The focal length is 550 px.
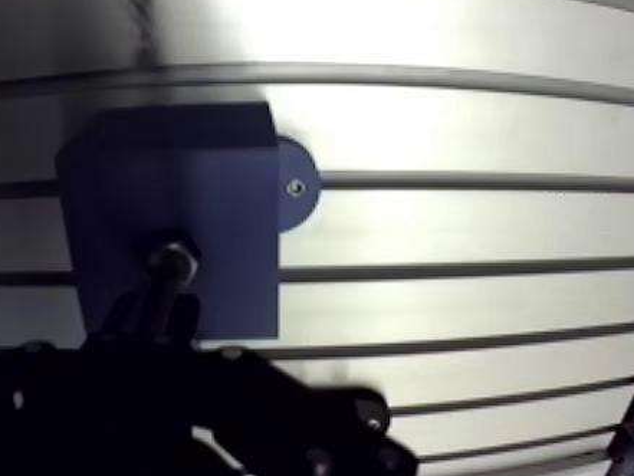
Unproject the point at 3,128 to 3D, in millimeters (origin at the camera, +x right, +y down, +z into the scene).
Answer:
(-143, -52, 221)

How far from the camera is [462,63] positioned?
237 millimetres

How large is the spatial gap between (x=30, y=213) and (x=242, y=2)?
142 millimetres

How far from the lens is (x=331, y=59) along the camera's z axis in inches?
9.03

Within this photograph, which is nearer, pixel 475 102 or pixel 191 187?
pixel 191 187

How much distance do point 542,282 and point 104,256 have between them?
235 mm

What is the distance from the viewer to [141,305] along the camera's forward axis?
0.499 ft

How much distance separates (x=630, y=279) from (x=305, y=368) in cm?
21.0

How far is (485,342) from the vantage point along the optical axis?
0.315m

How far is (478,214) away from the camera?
0.272m

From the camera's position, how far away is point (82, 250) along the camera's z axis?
7.02 inches

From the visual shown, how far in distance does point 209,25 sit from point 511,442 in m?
0.329

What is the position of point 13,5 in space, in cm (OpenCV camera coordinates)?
(-12.9, -10.3, 19.8)

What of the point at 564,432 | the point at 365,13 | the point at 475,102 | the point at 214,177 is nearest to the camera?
the point at 214,177

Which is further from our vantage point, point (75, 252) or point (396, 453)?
point (75, 252)

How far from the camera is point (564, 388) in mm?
347

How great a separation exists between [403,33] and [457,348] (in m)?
0.181

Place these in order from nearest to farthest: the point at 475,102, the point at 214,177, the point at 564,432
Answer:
the point at 214,177
the point at 475,102
the point at 564,432

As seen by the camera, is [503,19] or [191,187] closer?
[191,187]

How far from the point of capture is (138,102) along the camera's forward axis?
0.226 metres

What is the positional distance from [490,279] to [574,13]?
5.79 inches

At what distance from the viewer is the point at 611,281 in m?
0.305

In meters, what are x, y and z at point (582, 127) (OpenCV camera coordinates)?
(0.138, -0.057, 0.257)
